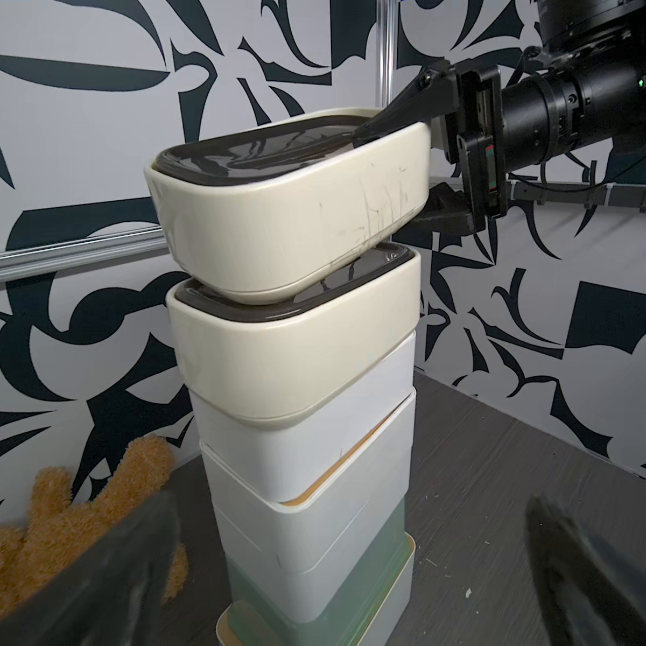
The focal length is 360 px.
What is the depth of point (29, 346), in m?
0.52
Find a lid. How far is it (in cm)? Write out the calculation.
Pixel: (254, 155)
Edges: (165, 174), (352, 135)
Size in pixels = √((352 − 165)² + (174 − 135)²) = 191 px
Actual size ≈ 11.4 cm
Distance = focal length × actual size ÷ size in pixels = 360 × 11.4 ÷ 191 = 21.5 cm
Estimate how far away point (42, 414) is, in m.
0.55
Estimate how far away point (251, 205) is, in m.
0.17
